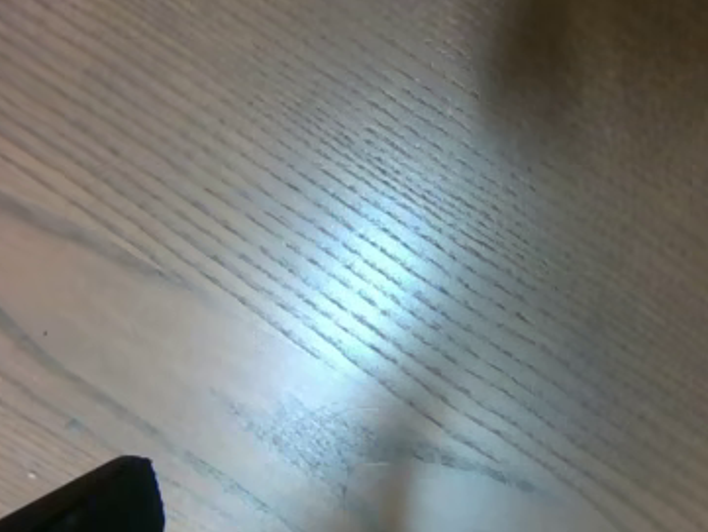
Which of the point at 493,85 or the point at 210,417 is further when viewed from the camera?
the point at 210,417

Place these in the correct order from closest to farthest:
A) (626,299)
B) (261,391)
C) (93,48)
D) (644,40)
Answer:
(644,40) → (626,299) → (93,48) → (261,391)

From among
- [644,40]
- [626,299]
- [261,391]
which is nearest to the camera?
[644,40]

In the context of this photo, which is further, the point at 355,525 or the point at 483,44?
the point at 355,525

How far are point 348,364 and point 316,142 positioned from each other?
7.9cm

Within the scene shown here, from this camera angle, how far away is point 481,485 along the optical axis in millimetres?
232

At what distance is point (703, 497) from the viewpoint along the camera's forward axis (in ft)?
0.684

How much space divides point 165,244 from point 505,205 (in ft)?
0.393

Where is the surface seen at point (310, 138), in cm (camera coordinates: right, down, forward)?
(-1.3, -4.1, 20.7)

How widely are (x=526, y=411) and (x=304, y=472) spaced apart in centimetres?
9.1

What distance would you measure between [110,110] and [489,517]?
19.7 centimetres

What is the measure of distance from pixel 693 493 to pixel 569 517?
0.045 metres

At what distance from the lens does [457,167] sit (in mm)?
196

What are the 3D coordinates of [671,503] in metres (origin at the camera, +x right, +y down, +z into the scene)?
(0.113, 0.085, 0.212)

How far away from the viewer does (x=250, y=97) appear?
208mm

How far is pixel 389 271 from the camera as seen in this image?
21.4 cm

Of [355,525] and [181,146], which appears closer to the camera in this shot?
[181,146]

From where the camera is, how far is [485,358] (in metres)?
0.215

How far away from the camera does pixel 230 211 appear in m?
0.224

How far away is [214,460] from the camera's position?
0.862 ft

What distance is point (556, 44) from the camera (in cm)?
17.7

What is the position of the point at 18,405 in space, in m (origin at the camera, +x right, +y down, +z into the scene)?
(-0.136, 0.057, 0.281)

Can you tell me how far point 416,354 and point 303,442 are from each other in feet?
0.200
